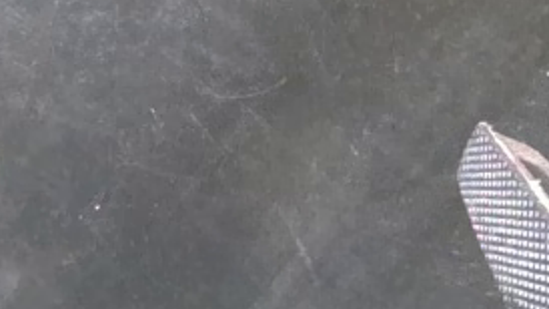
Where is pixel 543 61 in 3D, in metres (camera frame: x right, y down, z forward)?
(0.099, -0.035, 0.262)

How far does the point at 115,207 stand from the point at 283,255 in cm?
7.2

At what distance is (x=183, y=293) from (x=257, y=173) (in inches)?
2.27

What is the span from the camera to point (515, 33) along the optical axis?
26.3 cm

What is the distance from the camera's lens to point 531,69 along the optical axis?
0.861 ft

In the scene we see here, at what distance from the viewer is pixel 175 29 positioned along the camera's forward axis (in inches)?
10.55

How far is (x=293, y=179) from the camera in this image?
0.864ft

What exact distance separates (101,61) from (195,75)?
0.04m

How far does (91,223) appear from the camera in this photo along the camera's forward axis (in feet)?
0.87

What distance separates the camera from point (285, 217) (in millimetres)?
263

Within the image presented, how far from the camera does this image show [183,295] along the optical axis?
0.862ft

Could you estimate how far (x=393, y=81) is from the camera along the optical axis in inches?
10.39

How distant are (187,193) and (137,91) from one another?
4.7 cm

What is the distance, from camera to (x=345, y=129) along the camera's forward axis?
0.865 ft

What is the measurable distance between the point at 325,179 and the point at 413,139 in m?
0.04

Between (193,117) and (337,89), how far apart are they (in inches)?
2.30

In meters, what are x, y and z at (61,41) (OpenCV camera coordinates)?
(-0.091, -0.048, 0.269)

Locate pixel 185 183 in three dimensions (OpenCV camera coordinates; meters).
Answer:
(-0.037, 0.012, 0.265)
